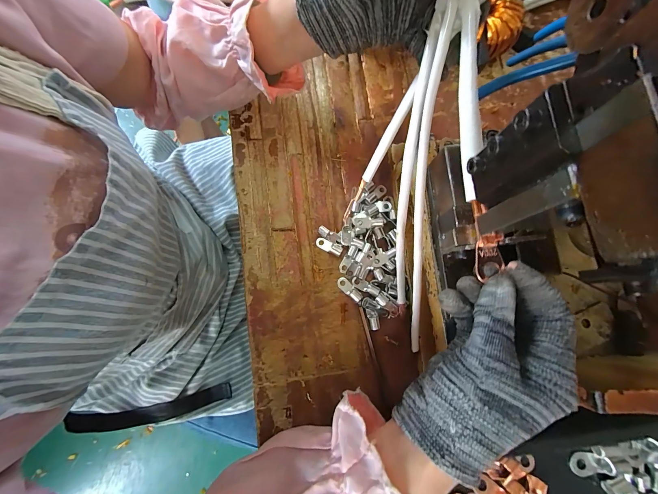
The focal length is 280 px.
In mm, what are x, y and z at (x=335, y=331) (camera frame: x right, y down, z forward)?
(7, 92, 306)

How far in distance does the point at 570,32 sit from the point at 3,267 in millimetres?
335

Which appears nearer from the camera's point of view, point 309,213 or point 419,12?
point 419,12

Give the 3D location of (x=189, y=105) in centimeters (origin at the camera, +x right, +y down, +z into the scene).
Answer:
(-15.4, -15.5, 30.8)

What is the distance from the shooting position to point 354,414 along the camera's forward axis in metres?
0.19

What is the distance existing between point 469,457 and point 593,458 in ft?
0.87

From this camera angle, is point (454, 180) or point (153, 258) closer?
point (454, 180)

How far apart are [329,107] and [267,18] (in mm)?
132

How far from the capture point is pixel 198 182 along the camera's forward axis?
1.460 ft

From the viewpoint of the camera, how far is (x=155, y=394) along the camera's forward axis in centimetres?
40.3

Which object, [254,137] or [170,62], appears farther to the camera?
[254,137]

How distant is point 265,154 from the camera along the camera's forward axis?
34.2 centimetres

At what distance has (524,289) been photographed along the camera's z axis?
175mm

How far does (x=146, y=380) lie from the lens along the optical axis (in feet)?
1.31

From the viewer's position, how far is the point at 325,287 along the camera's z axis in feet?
1.03

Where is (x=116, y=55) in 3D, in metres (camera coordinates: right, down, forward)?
(-0.183, -0.164, 0.241)

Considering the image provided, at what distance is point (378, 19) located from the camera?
0.748 feet

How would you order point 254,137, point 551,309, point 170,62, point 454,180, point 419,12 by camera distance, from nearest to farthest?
point 551,309 → point 454,180 → point 419,12 → point 170,62 → point 254,137

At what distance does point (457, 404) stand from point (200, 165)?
1.508ft

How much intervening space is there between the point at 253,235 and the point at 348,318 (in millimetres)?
141

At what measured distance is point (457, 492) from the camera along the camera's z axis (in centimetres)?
27.2

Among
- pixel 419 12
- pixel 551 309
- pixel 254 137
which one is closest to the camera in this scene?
pixel 551 309

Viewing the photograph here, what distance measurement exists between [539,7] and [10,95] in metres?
0.58
